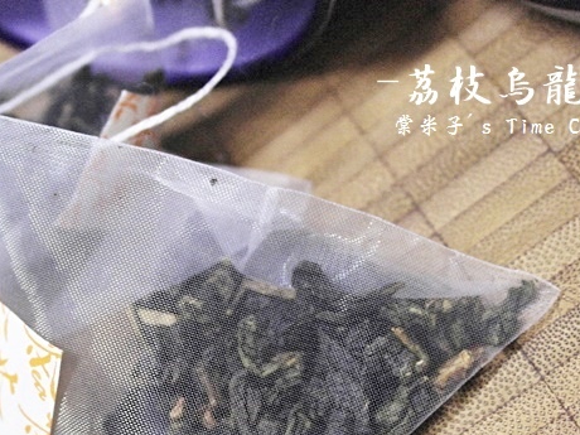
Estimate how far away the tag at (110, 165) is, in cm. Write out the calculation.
Edge pixels: (150, 94), (83, 229)
True size: about 2.2 cm
Size in pixels = sqrt((150 - 83)^2 + (229 - 94)^2) = 151 px
Focal length: about 1510 px
Distance = focal length * true size / size in pixels = 1510 * 2.2 / 151 = 22.0 cm
